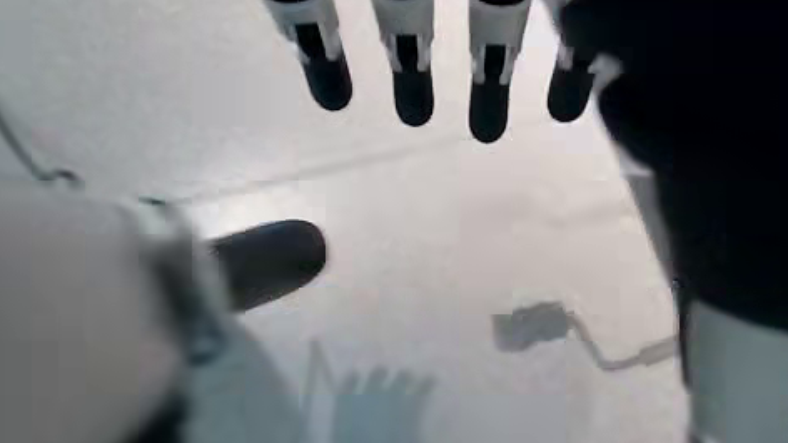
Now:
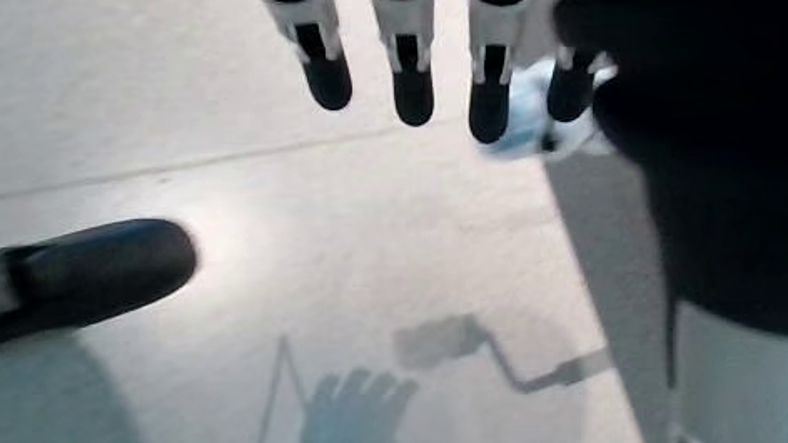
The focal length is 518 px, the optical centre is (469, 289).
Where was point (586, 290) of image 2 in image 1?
[666, 277]
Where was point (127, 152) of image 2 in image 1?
[270, 172]
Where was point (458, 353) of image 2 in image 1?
[549, 336]
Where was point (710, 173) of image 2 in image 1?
on the gripper
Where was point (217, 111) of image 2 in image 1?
[338, 131]
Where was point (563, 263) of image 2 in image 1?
[643, 253]
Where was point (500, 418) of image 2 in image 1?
[587, 395]
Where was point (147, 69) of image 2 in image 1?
[280, 98]
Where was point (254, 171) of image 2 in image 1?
[370, 182]
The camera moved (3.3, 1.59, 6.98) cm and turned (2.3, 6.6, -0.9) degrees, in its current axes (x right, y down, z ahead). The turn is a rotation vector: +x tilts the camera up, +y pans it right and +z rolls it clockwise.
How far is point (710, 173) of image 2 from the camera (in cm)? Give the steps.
Match in image 1: it moves with the camera, so can't triangulate
Depth by eye ~ 7.6 cm
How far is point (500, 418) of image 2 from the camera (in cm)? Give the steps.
Match in image 1: (587, 395)
Lens distortion: small
Without the rotation = (587, 395) rotated by (-2.3, -6.6, 0.9) degrees = (525, 416)
Disparity in x = 525 - 500 = 25 px
Pixels from centre = 525 - 469 = 56 px
Depth = (focal length * move right - pixels from centre * move ahead) / disparity = (518 * 3.3 - 56 * 6.98) / 25 = (1709.4 - 390.88) / 25 = 1318.52 / 25 = 52.7 cm
